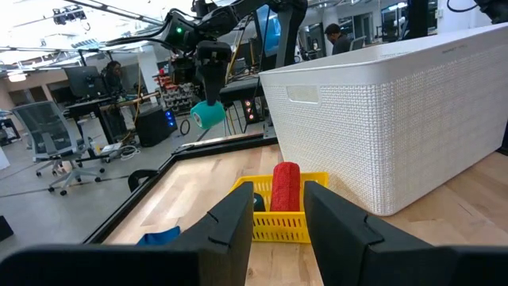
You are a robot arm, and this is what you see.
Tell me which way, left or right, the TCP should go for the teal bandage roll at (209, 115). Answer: left
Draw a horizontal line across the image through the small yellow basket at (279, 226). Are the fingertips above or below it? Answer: above
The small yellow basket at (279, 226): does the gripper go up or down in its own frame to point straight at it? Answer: down
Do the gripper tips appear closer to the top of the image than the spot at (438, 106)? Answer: no
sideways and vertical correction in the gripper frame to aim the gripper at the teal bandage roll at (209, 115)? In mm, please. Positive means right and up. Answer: (-101, -57)
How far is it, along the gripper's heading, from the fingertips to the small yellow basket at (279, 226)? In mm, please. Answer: 191
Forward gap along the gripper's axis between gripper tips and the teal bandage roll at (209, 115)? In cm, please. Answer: 37.9
